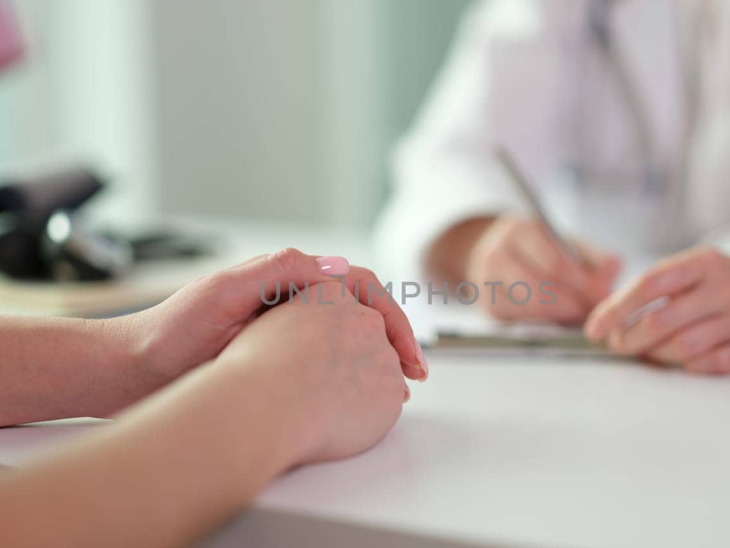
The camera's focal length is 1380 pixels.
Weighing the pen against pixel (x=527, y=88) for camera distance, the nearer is the pen.
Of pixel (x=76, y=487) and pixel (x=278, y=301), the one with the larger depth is pixel (x=278, y=301).
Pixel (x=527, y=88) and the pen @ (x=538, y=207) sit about 384mm from each other.
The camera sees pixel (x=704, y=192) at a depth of 1261mm.
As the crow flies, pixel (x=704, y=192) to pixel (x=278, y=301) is 672mm.
